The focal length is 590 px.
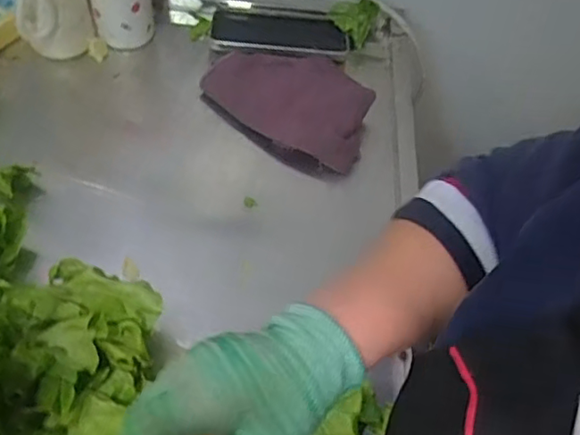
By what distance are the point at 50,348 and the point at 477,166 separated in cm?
30.9

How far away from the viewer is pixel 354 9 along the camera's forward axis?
29.67 inches

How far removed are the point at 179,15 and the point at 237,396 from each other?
60.9 centimetres

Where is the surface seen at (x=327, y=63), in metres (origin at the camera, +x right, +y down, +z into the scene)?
(0.042, -0.175, 0.701)

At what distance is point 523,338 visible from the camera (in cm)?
26.0

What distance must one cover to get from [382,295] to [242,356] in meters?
0.10

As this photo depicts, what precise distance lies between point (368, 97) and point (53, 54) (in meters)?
0.36

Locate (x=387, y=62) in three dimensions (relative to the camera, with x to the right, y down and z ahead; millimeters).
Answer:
(121, -190, 760)

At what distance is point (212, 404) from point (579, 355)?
0.16 m

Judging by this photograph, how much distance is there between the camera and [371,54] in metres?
0.79

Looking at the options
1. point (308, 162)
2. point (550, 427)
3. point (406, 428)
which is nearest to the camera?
point (550, 427)

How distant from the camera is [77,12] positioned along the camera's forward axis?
662 mm

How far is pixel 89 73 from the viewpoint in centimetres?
71.3

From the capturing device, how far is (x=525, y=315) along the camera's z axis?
0.26 meters

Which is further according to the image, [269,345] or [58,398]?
[58,398]

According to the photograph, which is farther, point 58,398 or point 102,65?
point 102,65

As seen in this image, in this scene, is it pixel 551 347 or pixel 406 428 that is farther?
pixel 406 428

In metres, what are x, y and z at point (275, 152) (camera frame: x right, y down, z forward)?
(-0.017, -0.070, 0.659)

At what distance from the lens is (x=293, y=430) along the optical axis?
0.28m

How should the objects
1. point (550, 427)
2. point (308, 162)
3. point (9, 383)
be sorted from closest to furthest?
point (550, 427), point (9, 383), point (308, 162)

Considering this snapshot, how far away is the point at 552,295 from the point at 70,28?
584mm

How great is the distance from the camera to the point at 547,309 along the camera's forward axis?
0.26m

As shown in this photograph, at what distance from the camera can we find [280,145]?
2.110 ft
